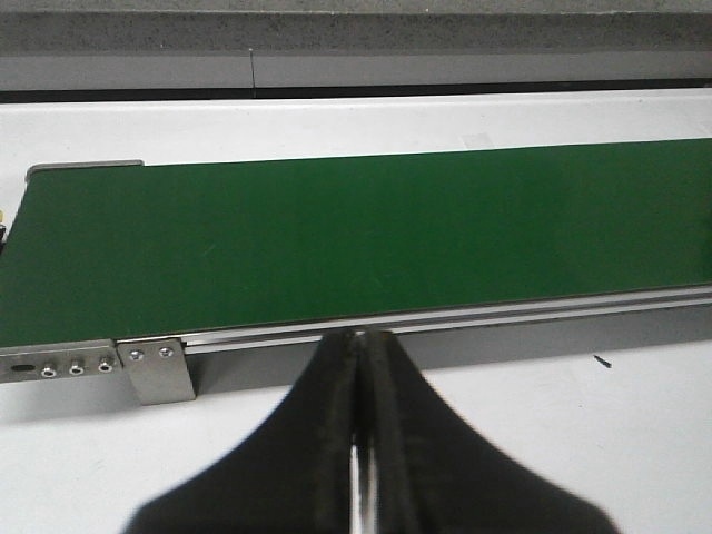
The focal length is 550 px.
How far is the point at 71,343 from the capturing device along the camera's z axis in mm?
301

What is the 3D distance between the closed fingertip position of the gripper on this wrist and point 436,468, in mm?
54

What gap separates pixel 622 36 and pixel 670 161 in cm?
22.2

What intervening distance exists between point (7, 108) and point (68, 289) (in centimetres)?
33.6

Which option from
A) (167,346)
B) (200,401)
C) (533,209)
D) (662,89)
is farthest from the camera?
(662,89)

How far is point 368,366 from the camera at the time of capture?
0.095 metres

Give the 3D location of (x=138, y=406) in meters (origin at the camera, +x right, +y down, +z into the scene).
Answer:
(-0.140, 0.104, 0.355)

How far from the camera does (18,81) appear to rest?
55.5cm

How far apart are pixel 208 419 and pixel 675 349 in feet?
1.122

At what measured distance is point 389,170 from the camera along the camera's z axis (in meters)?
0.424

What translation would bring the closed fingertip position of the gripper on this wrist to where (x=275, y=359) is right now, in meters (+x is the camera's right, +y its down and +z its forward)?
(-0.057, 0.048, 0.270)

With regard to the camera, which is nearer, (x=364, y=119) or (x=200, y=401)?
(x=200, y=401)

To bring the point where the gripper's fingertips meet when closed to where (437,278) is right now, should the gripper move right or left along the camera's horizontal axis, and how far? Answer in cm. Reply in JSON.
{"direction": "right", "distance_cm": 5.2}

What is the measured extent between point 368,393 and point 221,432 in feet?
0.936

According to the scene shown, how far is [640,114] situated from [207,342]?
56.1 cm

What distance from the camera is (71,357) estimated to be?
0.302 metres

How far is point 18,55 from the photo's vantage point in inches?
20.97

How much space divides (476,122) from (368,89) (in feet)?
0.418

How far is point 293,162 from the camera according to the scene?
42.2cm

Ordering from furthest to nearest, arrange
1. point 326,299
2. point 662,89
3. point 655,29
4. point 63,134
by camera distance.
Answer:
point 662,89
point 655,29
point 63,134
point 326,299

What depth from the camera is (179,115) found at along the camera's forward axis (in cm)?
57.2

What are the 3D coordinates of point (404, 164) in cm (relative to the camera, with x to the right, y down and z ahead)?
(3.7, -6.3, 43.1)

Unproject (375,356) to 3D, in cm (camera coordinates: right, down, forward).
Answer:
(0.3, 2.0, 9.8)

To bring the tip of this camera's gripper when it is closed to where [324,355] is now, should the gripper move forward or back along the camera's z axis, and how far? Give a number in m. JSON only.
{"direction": "back", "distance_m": 0.018}

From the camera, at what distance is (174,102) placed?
1.919 feet

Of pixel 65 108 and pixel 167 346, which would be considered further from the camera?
pixel 65 108

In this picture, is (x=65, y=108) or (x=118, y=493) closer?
(x=118, y=493)
